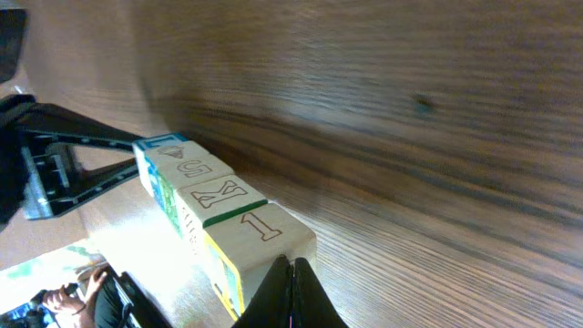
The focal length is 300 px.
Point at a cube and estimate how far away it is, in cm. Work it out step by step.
Location: (264, 233)
Edge pixels: (211, 279), (300, 222)
Size in pixels = sqrt((300 - 211)**2 + (279 - 222)**2) = 106 px
Actual size ~ 4.0 cm
Depth = focal length * actual size / size in pixels = 300 * 4.0 / 106 = 11.3 cm
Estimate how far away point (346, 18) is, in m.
0.098
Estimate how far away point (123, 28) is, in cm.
22.3
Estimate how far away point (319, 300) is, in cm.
6.5
